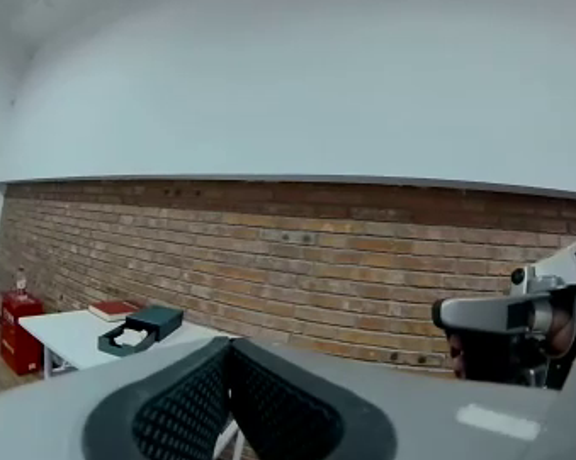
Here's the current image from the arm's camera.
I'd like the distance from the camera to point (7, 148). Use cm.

Close to 147.9 centimeters.

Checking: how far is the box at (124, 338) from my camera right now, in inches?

About 27.2 inches from the camera.

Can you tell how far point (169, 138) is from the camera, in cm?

Estimated at 107.6 centimeters.

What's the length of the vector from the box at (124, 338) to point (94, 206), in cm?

Roughly 104.9 centimeters.

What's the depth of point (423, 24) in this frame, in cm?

92.1 centimeters.

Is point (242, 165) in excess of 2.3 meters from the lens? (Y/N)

N

